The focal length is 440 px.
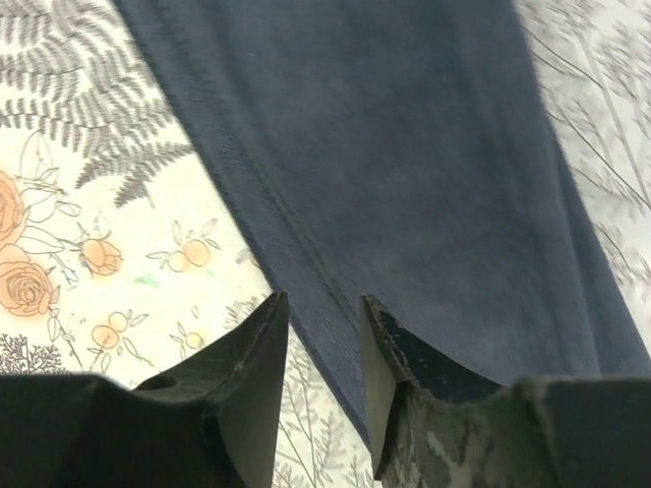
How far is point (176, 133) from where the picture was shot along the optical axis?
195 mm

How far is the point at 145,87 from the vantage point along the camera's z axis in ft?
0.63

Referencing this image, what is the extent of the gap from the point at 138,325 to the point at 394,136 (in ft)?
0.49

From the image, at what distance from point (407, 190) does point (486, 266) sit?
54 mm

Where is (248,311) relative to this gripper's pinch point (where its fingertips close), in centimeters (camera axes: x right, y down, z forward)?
(-3.5, 1.3, 6.1)

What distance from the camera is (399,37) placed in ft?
0.62

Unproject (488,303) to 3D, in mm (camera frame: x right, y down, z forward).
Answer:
(79, 29, 213)

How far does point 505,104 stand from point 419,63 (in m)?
0.04

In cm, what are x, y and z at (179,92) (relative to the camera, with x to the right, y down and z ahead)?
(-6.3, -6.5, 19.0)

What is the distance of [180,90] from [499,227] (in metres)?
0.16

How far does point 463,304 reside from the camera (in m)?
0.21

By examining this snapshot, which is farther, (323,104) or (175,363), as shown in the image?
(175,363)

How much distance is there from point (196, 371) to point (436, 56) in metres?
0.17

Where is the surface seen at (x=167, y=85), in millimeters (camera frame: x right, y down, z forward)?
(-68, -68, 190)

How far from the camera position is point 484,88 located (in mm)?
196

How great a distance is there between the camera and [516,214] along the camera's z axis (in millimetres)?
206

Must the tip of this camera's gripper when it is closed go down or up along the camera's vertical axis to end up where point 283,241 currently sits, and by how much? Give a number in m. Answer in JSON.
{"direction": "up", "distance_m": 0.020}

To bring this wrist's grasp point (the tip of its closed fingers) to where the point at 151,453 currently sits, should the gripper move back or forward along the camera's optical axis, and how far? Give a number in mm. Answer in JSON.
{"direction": "back", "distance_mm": 108}

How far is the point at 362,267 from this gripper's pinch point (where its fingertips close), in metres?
0.06

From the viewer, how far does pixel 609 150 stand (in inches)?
8.17

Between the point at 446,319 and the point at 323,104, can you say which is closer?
the point at 323,104

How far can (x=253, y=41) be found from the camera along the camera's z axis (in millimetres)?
187

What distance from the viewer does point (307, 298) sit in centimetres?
20.7

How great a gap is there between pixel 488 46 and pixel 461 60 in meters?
0.01

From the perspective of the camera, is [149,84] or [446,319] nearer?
[149,84]
